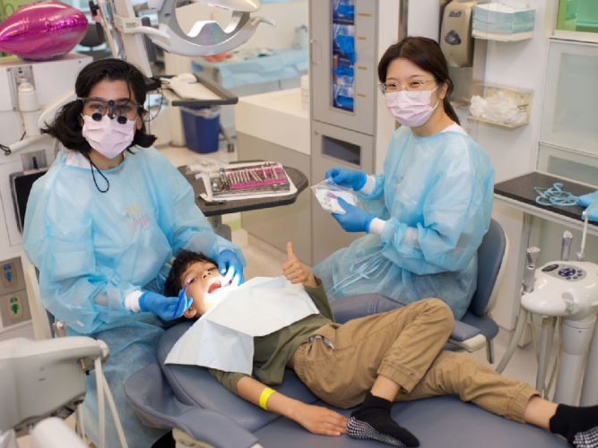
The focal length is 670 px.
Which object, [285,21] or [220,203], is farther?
[285,21]

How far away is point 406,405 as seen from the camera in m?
1.75

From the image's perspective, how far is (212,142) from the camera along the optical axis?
5583 millimetres

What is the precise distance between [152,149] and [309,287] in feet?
2.30

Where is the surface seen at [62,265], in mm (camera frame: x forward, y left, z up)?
(1889, 672, -118)

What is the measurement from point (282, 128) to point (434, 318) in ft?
6.49

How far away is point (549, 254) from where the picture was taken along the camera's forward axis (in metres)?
2.93

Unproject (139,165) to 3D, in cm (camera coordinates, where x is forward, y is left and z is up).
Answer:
(214, 51, 19)

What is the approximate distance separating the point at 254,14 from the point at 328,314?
98cm

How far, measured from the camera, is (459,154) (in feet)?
6.88

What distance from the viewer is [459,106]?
292 cm

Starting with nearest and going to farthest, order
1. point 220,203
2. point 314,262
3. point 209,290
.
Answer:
1. point 209,290
2. point 220,203
3. point 314,262

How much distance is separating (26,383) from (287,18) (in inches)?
201

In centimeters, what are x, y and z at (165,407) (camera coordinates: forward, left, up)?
(175, 35, -48)

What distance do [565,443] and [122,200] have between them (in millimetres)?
1379

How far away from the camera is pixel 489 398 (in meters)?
1.64

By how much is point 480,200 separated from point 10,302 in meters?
2.09

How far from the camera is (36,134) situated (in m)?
2.68

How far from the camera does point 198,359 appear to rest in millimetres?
1780

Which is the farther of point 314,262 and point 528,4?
point 314,262

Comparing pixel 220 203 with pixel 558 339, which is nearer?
pixel 558 339

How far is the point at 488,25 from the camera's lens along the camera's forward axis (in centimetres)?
257

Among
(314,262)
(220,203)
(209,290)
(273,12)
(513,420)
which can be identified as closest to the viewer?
(513,420)
